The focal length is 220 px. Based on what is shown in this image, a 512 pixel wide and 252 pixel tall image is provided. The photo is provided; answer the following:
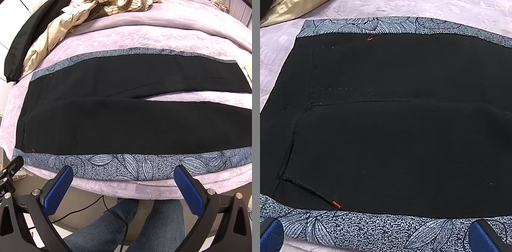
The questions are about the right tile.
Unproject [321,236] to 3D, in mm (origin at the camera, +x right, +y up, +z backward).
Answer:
(-67, -116, -204)

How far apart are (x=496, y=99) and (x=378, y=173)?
7.59 inches

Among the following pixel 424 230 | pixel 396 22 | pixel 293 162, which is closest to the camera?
pixel 424 230

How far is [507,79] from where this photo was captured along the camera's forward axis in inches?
11.79

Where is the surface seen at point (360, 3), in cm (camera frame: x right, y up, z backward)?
(-4.7, 25.4, -40.2)

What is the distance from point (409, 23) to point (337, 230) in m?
0.34

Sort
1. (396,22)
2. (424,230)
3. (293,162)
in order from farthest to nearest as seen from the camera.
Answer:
(396,22)
(293,162)
(424,230)

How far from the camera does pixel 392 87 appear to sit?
0.30 meters

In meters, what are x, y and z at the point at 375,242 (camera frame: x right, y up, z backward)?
(-0.009, -0.120, -0.204)

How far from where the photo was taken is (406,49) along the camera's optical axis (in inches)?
13.05

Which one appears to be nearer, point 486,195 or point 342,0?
point 486,195

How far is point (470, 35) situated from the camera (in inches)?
13.40

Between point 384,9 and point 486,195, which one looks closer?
point 486,195

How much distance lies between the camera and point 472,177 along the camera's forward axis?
221mm

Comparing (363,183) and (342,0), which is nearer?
(363,183)

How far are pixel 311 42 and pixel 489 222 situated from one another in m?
0.38

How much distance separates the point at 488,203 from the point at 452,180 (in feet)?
0.16

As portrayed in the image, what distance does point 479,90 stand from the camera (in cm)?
28.9

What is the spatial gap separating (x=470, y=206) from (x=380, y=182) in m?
0.10

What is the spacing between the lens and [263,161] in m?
0.26

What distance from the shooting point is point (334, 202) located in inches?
8.90

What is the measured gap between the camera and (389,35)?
35.0cm

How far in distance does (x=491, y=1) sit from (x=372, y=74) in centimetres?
34.6
